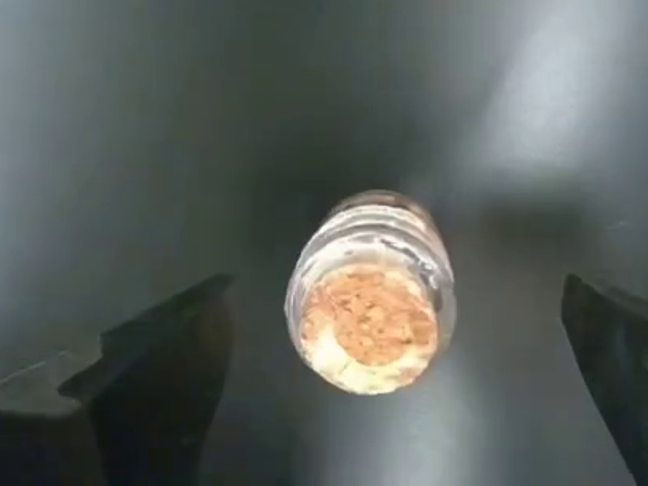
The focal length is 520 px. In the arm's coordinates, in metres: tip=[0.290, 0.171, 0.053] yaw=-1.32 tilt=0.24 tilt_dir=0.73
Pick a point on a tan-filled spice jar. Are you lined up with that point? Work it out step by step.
Tan-filled spice jar: at (371, 309)
Where the gripper would land: (404, 293)
Error right in the picture ≈ -0.007 m
Error up in the picture ≈ -0.002 m
Picture right, in the arm's axes = (cos(yaw), sin(yaw)) = (cos(-1.32), sin(-1.32)) = (0.248, -0.969)
Picture up, in the arm's axes = (-sin(yaw), cos(yaw)) = (0.969, 0.248)
Move = error right × picture right + error up × picture up = -0.007 × (0.248, -0.969) + (-0.002) × (0.969, 0.248) = (-0.004, 0.006) m
Goal = tip + move = (0.290, 0.171) + (-0.004, 0.006) = (0.286, 0.177) m
Length of the move = √((-0.004)² + 0.006²) = 0.007 m
Lined up (within 0.02 m)? 0.007 < 0.02, so yes
